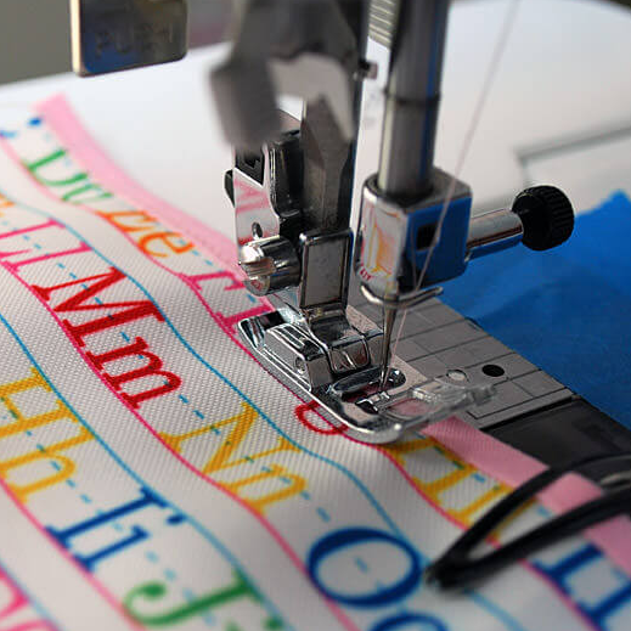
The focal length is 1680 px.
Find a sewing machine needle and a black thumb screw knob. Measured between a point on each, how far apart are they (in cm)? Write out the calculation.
Sewing machine needle: pixel (387, 343), depth: about 25.7 cm
Black thumb screw knob: pixel (544, 217), depth: about 26.8 cm
Offset in the image plane: about 3.3 cm
Depth offset = 26.8 - 25.7 = 1.1 cm
Total distance = sqrt(offset in the image plane^2 + depth offset^2) = sqrt(3.3^2 + 1.1^2) = 3.5 cm
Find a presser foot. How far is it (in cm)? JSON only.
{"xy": [356, 379], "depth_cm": 26.5}
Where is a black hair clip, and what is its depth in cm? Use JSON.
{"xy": [623, 495], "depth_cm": 23.7}
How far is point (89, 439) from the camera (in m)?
0.25
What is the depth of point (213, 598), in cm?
22.8
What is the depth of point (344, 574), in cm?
23.3
